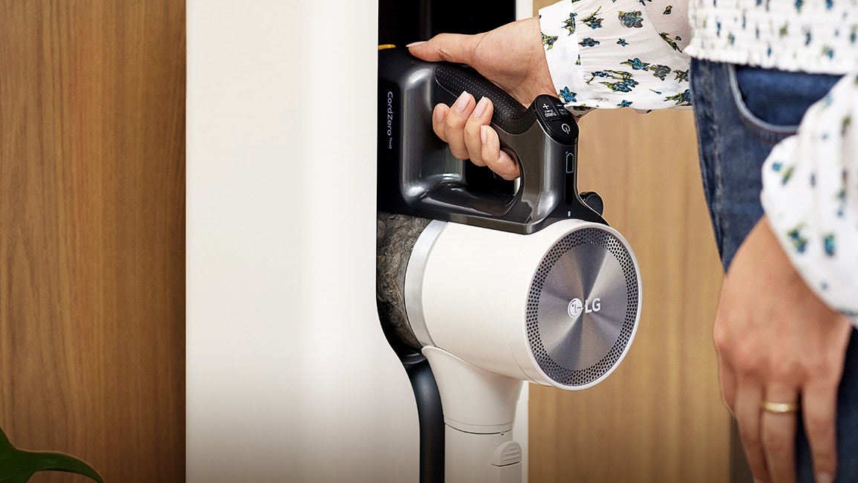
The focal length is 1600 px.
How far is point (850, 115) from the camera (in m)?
0.783
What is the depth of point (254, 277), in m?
1.232
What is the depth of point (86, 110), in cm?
144.9
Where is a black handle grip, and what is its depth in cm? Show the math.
Pixel: (485, 89)
Endpoints: (437, 65), (531, 126)
Size in the image = √((531 − 437)² + (126 − 65)²) = 112 px
Physical size ≈ 8.4 cm
Distance = focal length × physical size / size in the image = 1600 × 8.4 / 112 = 120.0 cm
